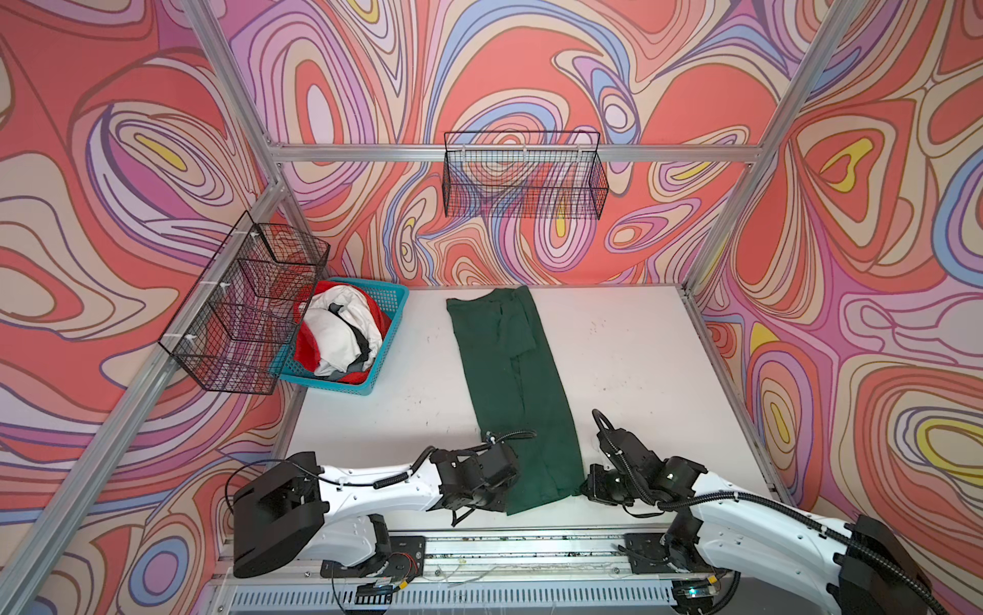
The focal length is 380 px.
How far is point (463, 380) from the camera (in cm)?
101.8
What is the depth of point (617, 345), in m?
1.10
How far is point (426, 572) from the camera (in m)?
0.74
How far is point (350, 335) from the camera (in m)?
0.94
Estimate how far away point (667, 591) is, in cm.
71.4
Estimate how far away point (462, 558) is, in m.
0.75
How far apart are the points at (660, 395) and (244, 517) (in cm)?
92.3
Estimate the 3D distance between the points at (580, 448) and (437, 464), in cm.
43.0
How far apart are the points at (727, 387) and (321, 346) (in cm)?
110.0
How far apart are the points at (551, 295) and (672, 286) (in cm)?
42.3
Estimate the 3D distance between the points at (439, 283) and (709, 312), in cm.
88.7
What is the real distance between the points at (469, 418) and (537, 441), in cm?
17.8
